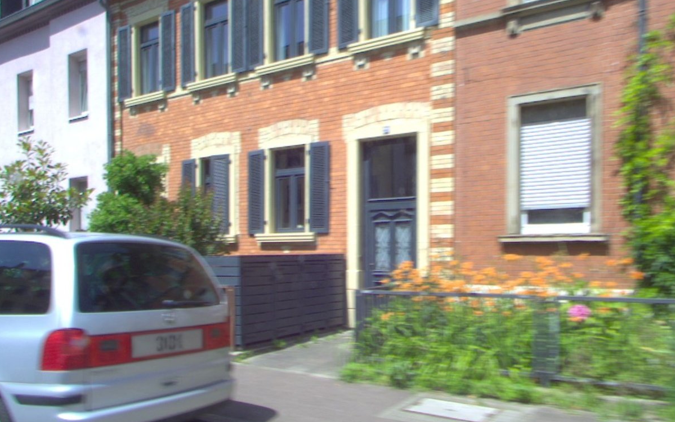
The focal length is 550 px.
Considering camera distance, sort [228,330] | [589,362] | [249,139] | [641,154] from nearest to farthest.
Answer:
[228,330] → [589,362] → [641,154] → [249,139]

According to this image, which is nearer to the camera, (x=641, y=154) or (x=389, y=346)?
(x=389, y=346)

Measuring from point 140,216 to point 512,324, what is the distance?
602cm

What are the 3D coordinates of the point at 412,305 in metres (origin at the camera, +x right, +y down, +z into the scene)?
(0.87, 1.03, 6.22)

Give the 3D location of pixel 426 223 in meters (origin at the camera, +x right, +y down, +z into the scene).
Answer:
(1.48, 0.20, 9.10)

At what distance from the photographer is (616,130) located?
7.55 meters

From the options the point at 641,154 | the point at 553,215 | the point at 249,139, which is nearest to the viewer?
the point at 641,154

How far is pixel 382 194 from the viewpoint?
1067 cm

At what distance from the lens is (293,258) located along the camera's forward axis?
865cm

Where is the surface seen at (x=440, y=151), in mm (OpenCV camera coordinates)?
(1667, -924, 8987)

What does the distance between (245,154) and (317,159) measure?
193 cm

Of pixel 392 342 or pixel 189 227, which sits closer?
pixel 392 342

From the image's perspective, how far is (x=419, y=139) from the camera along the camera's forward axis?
920 centimetres

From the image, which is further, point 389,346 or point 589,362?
point 389,346

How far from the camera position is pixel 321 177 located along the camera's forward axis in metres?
10.3

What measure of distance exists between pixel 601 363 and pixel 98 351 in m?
4.70

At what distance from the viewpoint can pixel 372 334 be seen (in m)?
6.62

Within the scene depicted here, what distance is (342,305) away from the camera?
9695 mm

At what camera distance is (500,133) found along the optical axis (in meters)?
8.48

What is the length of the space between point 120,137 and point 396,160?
7.12 metres

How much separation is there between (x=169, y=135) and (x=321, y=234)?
485 cm

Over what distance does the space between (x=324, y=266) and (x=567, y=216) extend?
3.96m

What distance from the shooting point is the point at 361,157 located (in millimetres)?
10033
